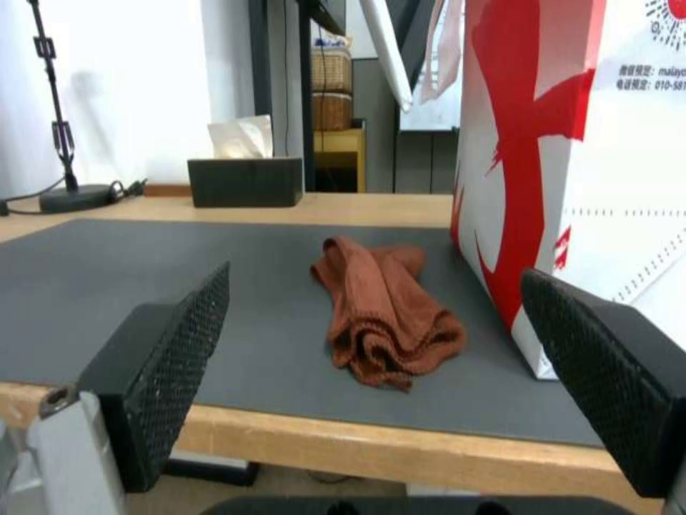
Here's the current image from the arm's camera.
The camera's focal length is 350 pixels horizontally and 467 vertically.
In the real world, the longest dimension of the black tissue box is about 24 centimeters.
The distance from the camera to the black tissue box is 76 centimeters.
